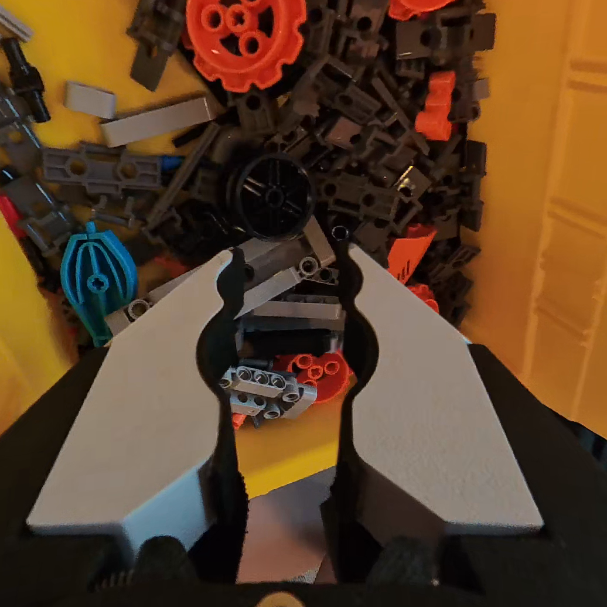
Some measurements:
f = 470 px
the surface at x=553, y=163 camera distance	6.6 inches
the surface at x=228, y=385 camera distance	7.4 inches
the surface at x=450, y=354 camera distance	3.6 inches
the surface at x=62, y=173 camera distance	6.1 inches
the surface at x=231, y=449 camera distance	3.1 inches
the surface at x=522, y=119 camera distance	6.8 inches
